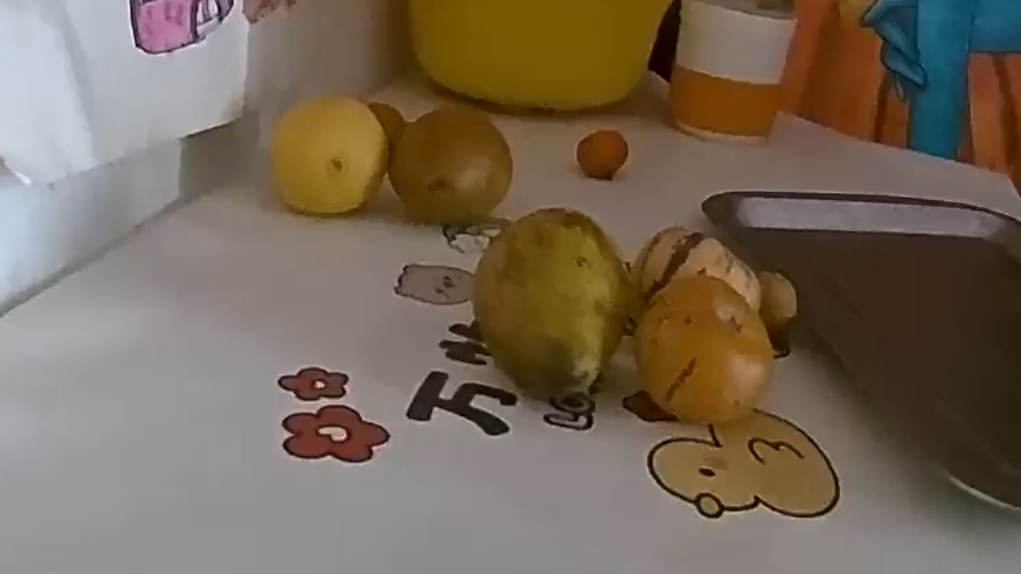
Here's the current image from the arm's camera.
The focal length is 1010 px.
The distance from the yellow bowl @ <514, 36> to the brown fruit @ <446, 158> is two hundred twenty-two millimetres.
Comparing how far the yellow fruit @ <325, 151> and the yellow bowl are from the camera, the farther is the yellow bowl.
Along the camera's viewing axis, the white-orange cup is six hundred thirty-four millimetres out.
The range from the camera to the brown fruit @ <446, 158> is four hundred thirty-seven millimetres.
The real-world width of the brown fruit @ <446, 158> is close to fifty-five millimetres.
